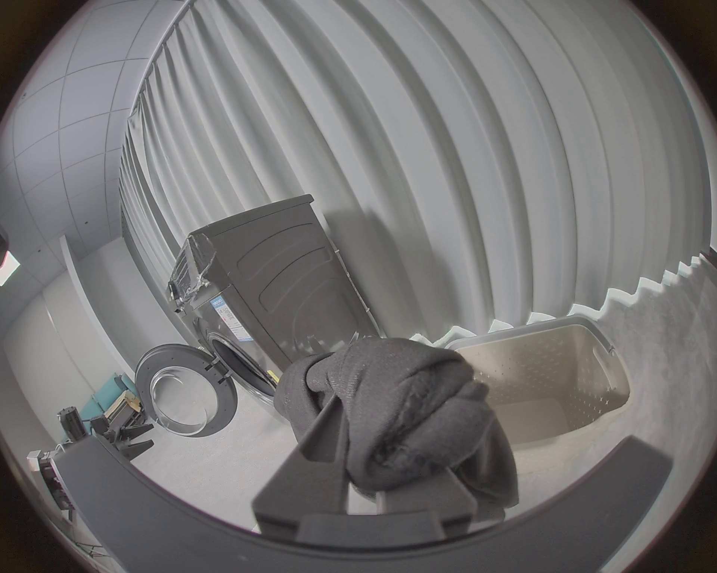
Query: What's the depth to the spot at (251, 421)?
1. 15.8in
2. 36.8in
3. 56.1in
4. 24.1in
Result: 2
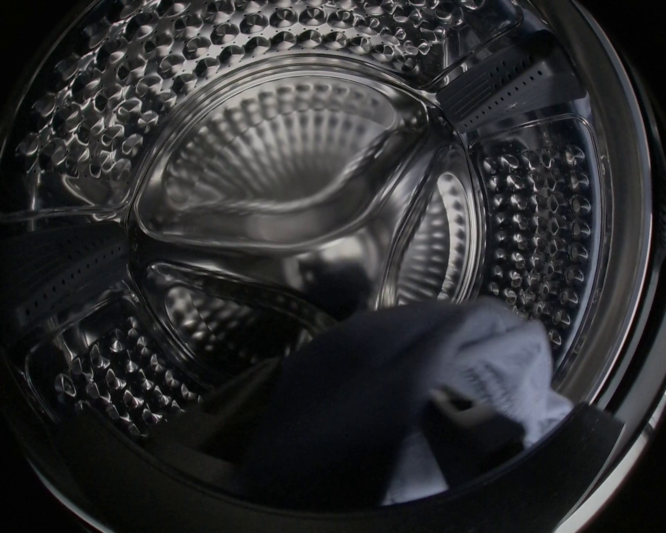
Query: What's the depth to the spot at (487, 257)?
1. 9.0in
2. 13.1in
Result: 1
